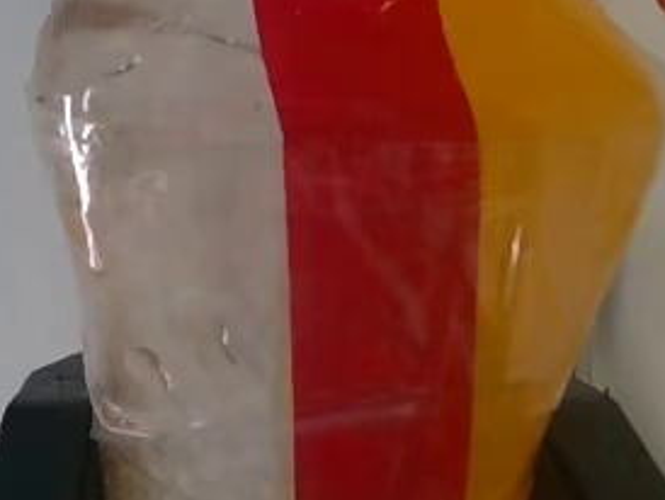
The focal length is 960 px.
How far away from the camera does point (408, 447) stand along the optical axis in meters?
0.07

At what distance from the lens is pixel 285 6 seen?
2.50 inches

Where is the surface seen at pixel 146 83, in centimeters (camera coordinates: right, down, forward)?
(-1.2, -1.1, 6.3)

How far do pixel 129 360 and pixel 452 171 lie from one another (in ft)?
0.09

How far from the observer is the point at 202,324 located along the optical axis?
2.56 inches

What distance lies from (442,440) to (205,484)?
0.70 inches

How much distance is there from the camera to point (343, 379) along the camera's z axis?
6.7 cm

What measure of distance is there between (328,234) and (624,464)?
0.03m

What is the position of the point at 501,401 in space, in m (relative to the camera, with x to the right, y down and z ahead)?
(0.012, 0.011, 0.071)

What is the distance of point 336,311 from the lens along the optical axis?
6.5 centimetres

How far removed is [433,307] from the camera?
66mm

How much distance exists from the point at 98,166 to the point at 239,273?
0.039 feet

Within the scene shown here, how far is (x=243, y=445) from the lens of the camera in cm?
6.9

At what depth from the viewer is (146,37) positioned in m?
0.06

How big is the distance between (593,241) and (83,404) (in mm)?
40

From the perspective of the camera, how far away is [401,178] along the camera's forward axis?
0.06 m

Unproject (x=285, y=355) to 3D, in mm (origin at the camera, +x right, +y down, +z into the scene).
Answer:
(-3, 7, 66)
